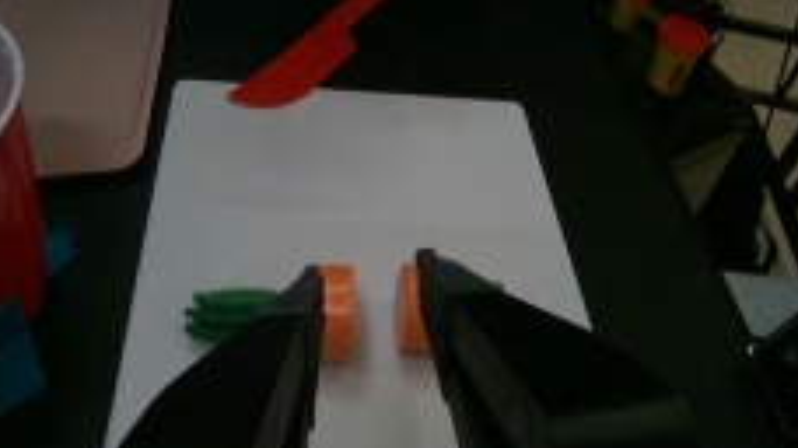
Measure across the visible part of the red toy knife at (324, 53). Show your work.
Real span ≈ 3.0 cm
Opposite edges: (307, 33), (334, 65)
Span in pixels = √((334 − 307)² + (65 − 33)²) = 42 px
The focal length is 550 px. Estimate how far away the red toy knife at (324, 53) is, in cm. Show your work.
Distance from the camera = focal length × real span ÷ span in pixels = 550 × 3.0 ÷ 42 = 39.3 cm
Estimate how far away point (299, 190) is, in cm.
32.8
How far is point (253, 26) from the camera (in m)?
0.404
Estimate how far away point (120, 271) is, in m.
0.287
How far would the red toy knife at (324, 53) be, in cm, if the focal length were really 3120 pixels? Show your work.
Distance from the camera = focal length × real span ÷ span in pixels = 3120 × 3.0 ÷ 42 = 222.9 cm
